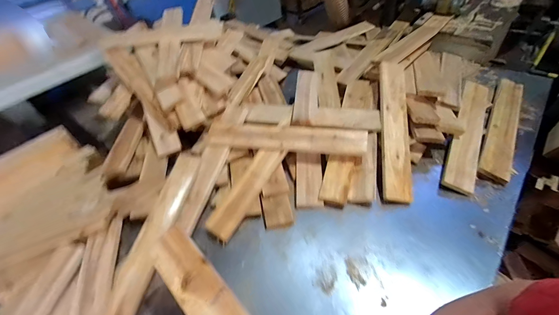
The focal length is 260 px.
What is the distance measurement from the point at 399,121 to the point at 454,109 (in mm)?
277

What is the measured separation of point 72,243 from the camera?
0.689 m

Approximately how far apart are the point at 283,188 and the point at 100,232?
1.702 feet

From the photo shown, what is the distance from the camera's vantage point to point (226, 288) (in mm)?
471

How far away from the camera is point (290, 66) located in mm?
1409

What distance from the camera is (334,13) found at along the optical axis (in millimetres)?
1613

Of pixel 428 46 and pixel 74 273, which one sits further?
pixel 428 46

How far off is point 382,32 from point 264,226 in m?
1.348

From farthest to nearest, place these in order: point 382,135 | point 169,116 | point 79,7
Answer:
1. point 79,7
2. point 169,116
3. point 382,135

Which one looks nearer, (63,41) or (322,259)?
(322,259)

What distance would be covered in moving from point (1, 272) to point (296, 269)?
0.797m

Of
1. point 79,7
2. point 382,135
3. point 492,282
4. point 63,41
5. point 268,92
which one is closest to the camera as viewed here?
point 492,282

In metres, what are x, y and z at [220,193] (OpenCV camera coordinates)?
(-0.191, 0.116, 0.838)

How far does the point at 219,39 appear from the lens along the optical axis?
3.895ft

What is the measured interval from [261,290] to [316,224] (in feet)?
0.764

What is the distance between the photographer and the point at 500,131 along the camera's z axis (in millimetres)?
913

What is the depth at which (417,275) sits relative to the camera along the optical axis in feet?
2.074

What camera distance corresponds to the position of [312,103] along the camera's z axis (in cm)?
95.7

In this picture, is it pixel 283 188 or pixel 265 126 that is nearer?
pixel 283 188

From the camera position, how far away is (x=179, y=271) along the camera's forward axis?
0.492 m

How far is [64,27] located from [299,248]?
1.528m

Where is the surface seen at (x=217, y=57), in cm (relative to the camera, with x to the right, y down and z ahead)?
(-25.4, -40.5, 105.0)

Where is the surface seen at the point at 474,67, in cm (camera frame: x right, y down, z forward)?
(96.2, -44.6, 127.4)
